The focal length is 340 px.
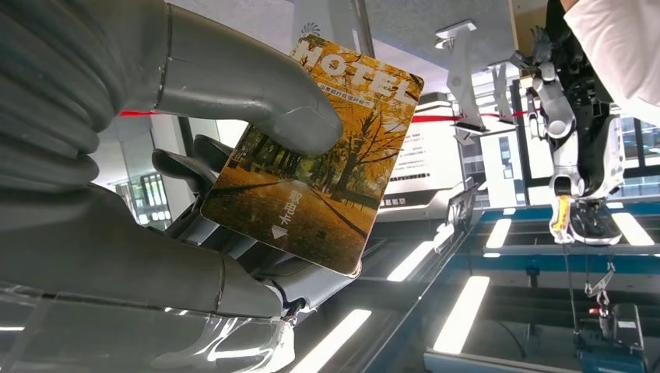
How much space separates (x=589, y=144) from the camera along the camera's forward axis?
1.684 metres

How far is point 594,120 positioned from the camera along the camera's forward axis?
5.472 ft

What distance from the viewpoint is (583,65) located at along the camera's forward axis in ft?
5.292

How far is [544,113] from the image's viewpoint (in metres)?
1.656
